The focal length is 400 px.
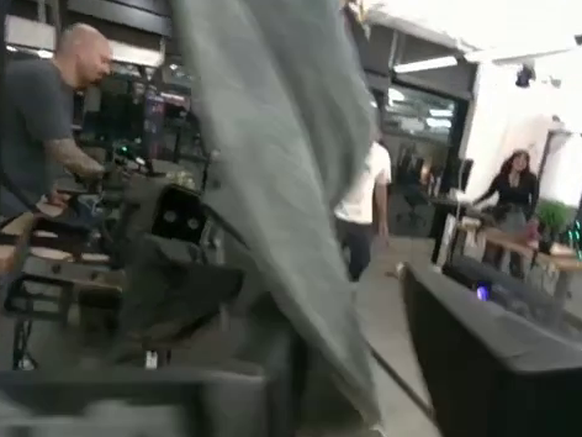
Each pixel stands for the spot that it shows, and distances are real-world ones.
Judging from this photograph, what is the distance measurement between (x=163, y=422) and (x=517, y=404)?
0.153 feet

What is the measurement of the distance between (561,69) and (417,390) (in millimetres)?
3578

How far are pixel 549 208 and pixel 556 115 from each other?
4.182ft

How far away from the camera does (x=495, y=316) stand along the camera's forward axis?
7.0cm

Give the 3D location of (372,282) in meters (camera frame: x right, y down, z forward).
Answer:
(0.961, 0.737, 4.606)

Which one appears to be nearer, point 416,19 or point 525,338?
point 525,338

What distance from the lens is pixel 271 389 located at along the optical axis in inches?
2.46

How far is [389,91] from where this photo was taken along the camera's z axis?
15.205 ft

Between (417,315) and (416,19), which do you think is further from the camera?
(416,19)

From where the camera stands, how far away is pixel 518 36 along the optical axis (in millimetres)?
3247

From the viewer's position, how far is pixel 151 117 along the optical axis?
13.334 ft

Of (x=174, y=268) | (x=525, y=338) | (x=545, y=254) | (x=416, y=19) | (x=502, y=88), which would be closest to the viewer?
(x=525, y=338)

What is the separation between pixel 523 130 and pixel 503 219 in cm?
126.0

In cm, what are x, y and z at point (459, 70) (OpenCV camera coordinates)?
(189.8, -166.1, 433.3)

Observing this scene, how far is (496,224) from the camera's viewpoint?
3542 mm

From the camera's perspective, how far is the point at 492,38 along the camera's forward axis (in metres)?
3.455

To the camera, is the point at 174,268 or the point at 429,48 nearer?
the point at 174,268

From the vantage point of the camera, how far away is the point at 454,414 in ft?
0.245

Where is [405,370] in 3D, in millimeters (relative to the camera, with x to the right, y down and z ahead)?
(820, 1090, 2808)

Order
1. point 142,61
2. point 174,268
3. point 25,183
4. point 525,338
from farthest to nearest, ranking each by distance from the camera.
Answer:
point 142,61 → point 25,183 → point 174,268 → point 525,338

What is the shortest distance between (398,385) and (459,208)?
2.198 m

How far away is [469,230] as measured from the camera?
12.317 feet

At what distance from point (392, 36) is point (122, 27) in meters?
2.979
